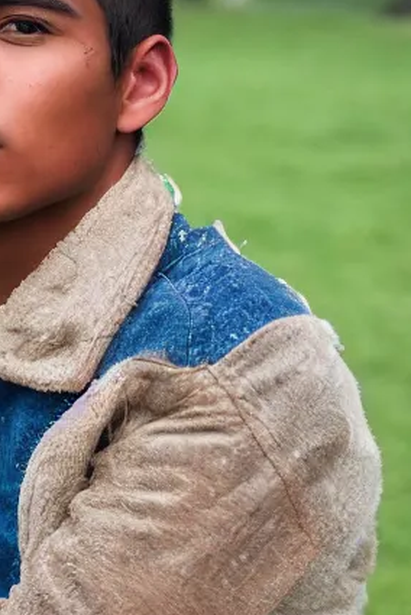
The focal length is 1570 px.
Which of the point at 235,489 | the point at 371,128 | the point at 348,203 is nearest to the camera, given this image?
the point at 235,489

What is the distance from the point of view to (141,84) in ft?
3.97

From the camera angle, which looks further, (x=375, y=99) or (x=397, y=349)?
(x=375, y=99)

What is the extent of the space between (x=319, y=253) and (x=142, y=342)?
505 centimetres

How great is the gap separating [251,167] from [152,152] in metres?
0.76

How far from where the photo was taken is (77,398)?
3.63 ft

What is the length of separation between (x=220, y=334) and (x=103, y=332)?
0.09 metres

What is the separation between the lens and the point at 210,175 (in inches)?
294

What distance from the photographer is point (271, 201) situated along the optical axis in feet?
22.8

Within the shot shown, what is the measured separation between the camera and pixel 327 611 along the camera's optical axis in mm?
1164

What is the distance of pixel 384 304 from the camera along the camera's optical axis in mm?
5418

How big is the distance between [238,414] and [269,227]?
547 cm

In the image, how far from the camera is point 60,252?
115 cm

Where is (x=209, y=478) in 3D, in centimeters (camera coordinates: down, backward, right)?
(11, -103, 0)

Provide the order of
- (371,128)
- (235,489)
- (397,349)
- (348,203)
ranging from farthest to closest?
(371,128) → (348,203) → (397,349) → (235,489)

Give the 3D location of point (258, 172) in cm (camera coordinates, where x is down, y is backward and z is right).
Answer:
(-65, -753, 25)

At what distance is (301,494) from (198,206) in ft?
18.9

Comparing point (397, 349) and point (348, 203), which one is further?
point (348, 203)

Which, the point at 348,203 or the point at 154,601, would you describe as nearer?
the point at 154,601

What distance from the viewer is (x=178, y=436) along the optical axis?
104cm

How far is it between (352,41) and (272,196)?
14.7 feet

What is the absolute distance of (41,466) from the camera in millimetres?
1078

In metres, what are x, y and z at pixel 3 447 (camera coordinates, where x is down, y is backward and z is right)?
(0.10, -1.16, -0.15)
